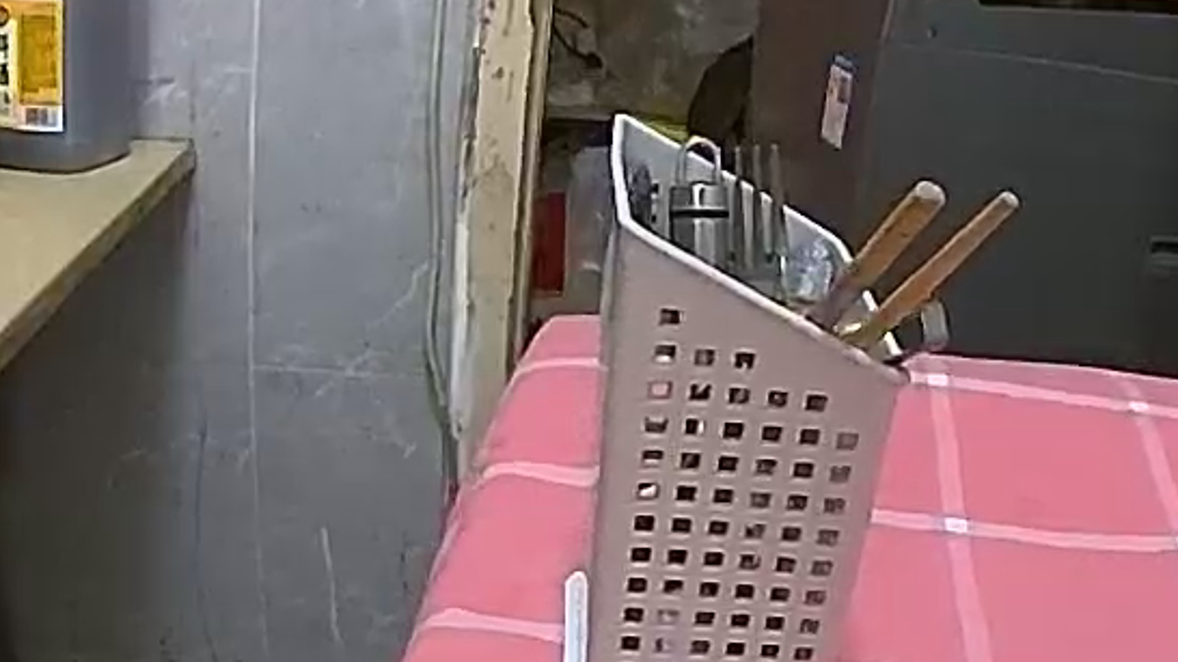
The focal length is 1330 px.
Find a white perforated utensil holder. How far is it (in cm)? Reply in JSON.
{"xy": [736, 421], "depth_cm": 33.2}
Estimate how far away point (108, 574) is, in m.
1.031
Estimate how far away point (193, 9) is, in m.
0.854
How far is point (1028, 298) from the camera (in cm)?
147.1
